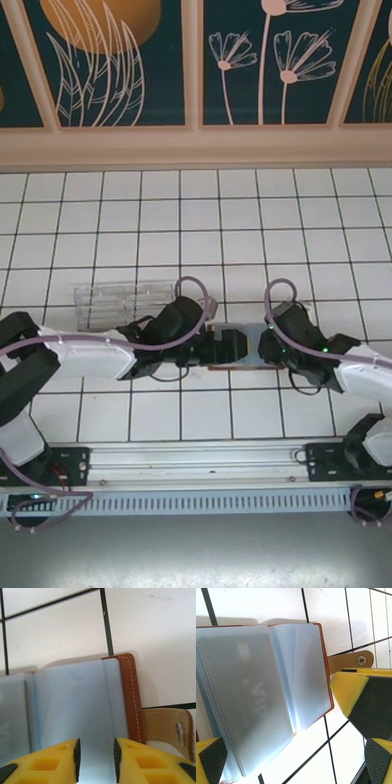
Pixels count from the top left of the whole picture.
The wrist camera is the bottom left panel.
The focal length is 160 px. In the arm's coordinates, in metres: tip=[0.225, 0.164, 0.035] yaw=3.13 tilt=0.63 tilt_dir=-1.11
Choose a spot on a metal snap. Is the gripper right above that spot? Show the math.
Metal snap: at (180, 734)
Going straight down, the gripper lands at: (105, 739)
Error right in the picture ~ 0.047 m
Error up in the picture ~ 0.005 m
Picture right, in the arm's axes = (cos(yaw), sin(yaw)) = (cos(3.13), sin(3.13)) = (-1.000, 0.012)
Picture up, in the arm's axes = (-sin(yaw), cos(yaw)) = (-0.012, -1.000)
Move = error right * picture right + error up * picture up = 0.047 * (-1.000, 0.012) + 0.005 * (-0.012, -1.000) = (-0.047, -0.004) m
Target = tip + move = (0.225, 0.164) + (-0.047, -0.004) = (0.178, 0.160) m
Distance to move = sqrt((-0.047)**2 + (-0.004)**2) = 0.047 m
Lined up (within 0.02 m)? 0.047 >= 0.02, so no
